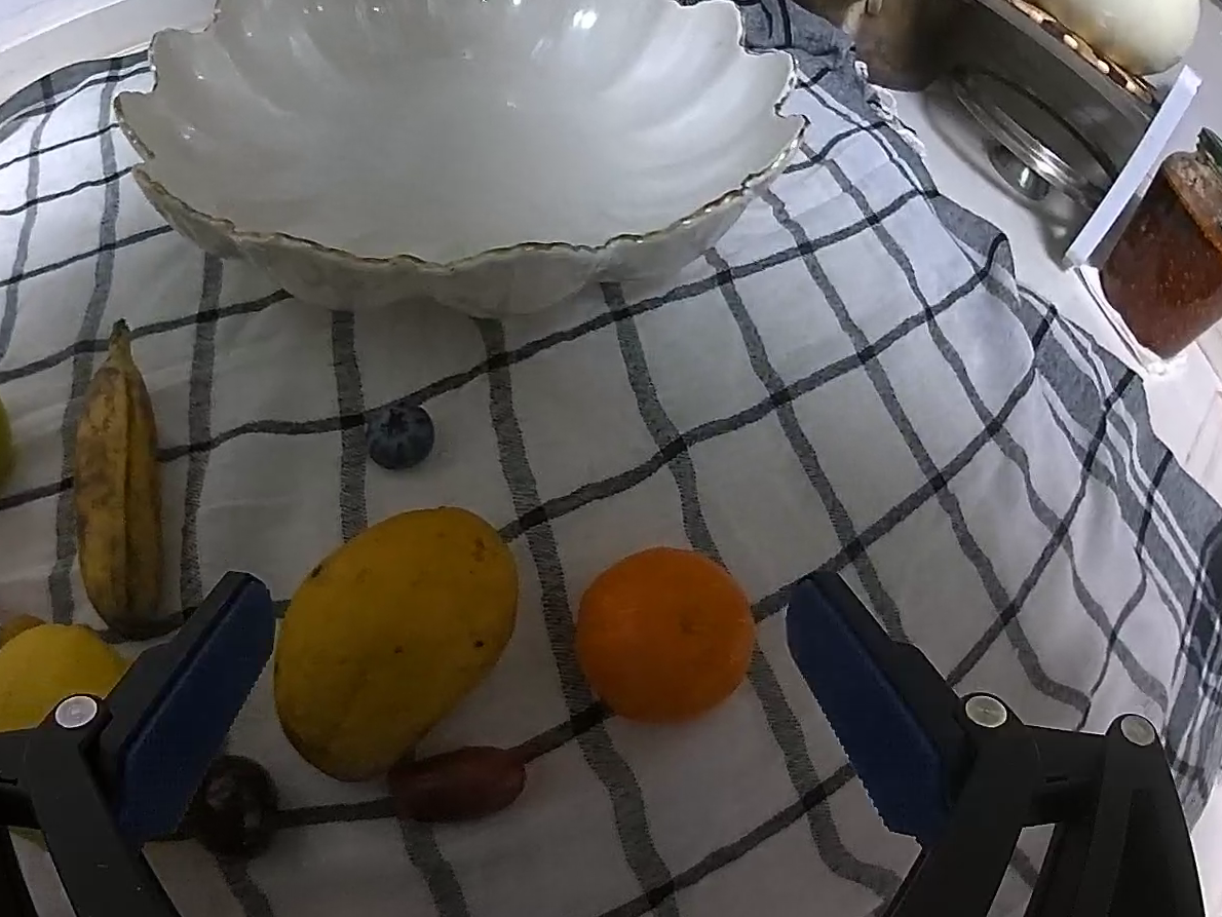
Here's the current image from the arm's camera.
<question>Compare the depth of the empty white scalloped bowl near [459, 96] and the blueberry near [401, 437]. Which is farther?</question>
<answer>Probably the empty white scalloped bowl.</answer>
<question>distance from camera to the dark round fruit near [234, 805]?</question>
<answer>Its depth is about 11.8 cm.</answer>
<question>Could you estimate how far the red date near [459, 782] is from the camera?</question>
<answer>The camera is 13.1 cm from the red date near [459, 782].</answer>
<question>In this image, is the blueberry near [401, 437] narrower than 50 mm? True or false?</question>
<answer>true</answer>
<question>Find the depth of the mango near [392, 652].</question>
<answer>It's about 13.2 cm away.</answer>
